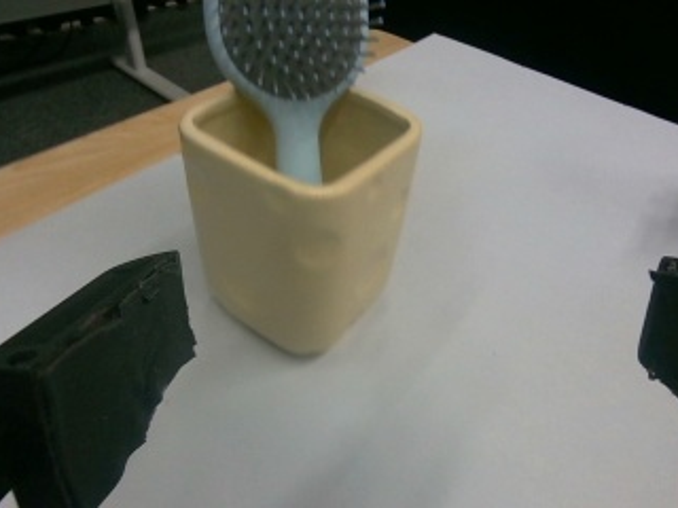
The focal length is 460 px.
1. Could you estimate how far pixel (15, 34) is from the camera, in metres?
1.825
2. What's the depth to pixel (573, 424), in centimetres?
22.6
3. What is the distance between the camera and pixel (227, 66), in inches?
7.7
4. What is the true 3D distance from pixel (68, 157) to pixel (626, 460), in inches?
16.9
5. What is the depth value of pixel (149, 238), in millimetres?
296
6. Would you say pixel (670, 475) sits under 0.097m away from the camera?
no
